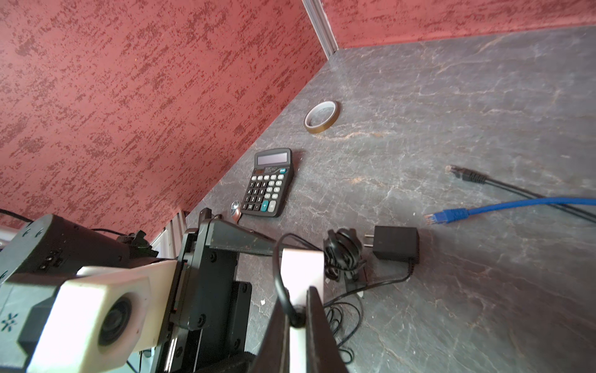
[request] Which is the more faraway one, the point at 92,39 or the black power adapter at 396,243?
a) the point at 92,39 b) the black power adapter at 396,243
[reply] a) the point at 92,39
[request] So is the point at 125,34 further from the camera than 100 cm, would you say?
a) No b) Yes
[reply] a) No
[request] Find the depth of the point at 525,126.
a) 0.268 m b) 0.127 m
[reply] a) 0.268 m
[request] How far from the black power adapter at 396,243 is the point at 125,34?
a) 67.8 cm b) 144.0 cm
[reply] a) 67.8 cm
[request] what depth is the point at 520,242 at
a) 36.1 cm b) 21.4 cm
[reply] b) 21.4 cm
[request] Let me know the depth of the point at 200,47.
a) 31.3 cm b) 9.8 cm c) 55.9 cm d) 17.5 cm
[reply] c) 55.9 cm
